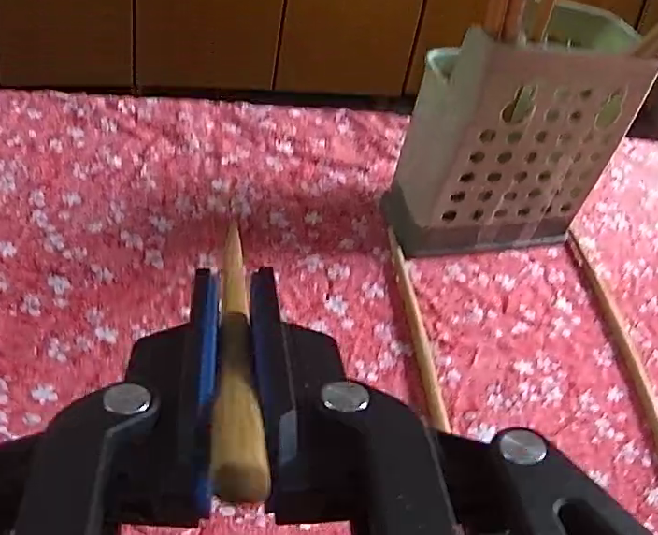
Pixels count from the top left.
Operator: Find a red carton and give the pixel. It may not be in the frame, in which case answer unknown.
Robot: unknown
